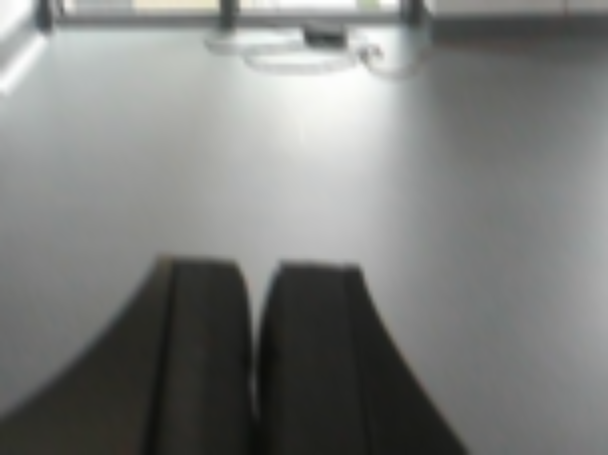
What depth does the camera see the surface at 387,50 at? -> 3.04 m or so.
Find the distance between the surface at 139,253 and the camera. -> Depth: 1.77 m.
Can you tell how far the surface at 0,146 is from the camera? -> It's roughly 2.25 m from the lens.
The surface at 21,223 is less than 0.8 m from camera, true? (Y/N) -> N
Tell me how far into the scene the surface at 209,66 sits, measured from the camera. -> The camera is 2.89 m from the surface at 209,66.
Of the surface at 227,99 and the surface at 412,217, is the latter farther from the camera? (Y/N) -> N
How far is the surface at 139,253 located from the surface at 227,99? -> ~0.97 m
